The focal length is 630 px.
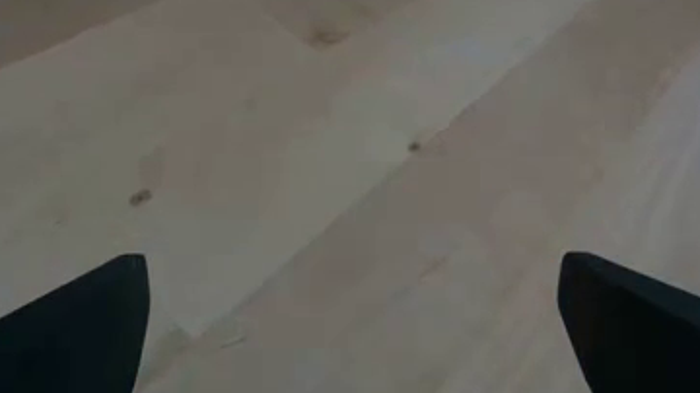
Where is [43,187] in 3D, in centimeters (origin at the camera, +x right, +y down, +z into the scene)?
(-7.5, -0.2, 14.8)

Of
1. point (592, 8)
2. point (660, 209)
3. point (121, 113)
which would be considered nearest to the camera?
point (121, 113)

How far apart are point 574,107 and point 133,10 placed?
15.8 centimetres

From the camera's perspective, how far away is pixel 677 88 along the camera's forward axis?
26.6 cm

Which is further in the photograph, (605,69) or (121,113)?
(605,69)

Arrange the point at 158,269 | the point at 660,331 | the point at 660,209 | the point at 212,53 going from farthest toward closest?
the point at 660,209, the point at 212,53, the point at 158,269, the point at 660,331

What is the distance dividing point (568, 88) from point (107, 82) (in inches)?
6.52

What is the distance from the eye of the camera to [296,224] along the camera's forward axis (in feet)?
0.547

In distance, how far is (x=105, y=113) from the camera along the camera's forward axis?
166 mm

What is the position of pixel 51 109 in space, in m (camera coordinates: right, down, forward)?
(-0.080, -0.023, 0.161)

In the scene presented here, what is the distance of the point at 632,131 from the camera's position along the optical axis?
23.9cm

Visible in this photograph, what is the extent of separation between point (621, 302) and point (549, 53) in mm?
178

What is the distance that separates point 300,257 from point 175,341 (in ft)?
0.126

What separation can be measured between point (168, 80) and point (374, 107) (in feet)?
0.212

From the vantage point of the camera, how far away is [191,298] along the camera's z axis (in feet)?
0.476

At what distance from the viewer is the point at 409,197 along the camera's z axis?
18.5 cm

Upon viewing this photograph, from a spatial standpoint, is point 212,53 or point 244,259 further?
point 212,53

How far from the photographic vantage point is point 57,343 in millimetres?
74

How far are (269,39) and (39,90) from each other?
7.4 cm

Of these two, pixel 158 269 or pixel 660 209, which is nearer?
pixel 158 269

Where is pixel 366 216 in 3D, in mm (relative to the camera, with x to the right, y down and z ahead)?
(4, 5, 176)

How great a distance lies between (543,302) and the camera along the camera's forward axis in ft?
0.590

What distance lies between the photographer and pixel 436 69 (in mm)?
223
